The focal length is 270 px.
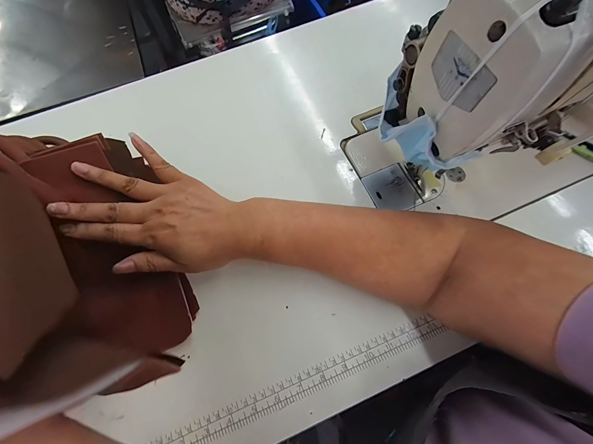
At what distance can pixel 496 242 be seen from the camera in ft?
0.753

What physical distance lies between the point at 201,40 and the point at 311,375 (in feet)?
3.425

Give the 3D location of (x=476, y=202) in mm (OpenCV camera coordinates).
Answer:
(231, -25, 347)

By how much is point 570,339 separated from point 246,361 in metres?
0.267

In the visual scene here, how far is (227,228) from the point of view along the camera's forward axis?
0.257m

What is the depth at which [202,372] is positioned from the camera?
282 mm

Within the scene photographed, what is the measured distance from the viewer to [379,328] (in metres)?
0.294

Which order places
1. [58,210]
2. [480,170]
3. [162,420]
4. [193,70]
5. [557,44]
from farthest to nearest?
[193,70]
[480,170]
[162,420]
[58,210]
[557,44]

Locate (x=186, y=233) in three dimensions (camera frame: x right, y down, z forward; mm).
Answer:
(-104, 11, 252)

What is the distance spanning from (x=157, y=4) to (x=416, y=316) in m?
1.738

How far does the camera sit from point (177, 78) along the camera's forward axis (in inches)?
34.85

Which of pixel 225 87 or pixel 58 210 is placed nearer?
pixel 58 210

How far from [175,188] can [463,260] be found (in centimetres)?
27.8

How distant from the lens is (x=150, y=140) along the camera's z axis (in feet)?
2.912

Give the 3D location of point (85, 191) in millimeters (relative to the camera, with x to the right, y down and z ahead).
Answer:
(-203, -29, 253)

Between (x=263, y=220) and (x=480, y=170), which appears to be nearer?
(x=263, y=220)

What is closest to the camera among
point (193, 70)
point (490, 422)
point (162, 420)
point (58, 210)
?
point (490, 422)

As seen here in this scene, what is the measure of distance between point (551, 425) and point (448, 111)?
23.4cm

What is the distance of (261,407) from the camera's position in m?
0.271

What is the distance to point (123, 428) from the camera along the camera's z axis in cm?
26.9

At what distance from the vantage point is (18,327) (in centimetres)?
13.6

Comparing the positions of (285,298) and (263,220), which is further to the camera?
(285,298)
